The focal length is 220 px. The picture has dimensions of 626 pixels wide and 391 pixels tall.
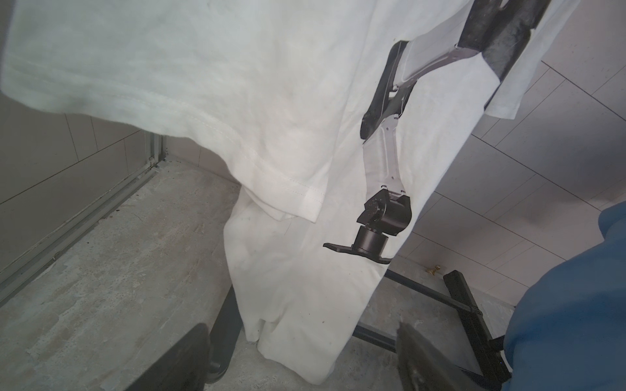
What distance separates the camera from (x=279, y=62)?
0.362 feet

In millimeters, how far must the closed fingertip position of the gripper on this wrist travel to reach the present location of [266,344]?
272

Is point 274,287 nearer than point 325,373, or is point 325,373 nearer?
point 274,287

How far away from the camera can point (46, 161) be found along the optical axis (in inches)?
10.83

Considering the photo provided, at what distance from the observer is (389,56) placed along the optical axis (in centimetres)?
15.9

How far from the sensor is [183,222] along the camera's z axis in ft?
1.32

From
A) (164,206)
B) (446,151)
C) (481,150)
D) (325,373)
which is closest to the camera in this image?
(446,151)

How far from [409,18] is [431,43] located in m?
0.04

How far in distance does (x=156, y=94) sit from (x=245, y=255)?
0.18m

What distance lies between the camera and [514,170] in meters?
0.47

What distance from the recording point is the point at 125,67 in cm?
9.7

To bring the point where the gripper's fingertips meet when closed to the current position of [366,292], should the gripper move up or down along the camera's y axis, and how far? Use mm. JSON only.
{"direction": "down", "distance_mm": 69}

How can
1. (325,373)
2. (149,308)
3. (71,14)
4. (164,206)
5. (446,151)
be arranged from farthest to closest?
(164,206) > (325,373) > (149,308) > (446,151) > (71,14)

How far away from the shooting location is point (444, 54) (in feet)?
0.60

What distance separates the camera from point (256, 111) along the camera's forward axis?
0.12 metres

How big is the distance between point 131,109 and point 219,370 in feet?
0.95

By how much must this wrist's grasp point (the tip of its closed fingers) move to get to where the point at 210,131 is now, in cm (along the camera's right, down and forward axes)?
(-5.6, -9.2, 3.5)

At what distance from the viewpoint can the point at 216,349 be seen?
28.4cm

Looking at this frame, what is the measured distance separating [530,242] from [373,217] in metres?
0.57

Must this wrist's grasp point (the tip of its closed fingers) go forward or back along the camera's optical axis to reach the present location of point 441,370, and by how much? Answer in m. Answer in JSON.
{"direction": "back", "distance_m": 0.030}

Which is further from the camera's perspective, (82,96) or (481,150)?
(481,150)

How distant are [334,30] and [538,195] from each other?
0.65 metres

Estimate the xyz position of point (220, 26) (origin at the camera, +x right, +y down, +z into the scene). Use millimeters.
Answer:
(-40, -80, 104)

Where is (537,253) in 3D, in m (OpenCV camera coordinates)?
(0.620, 0.120, 0.578)

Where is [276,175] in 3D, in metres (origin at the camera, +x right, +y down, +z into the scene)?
(-0.017, -0.017, 0.134)

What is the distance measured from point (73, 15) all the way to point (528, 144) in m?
0.64

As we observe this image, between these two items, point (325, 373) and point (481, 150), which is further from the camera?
point (481, 150)
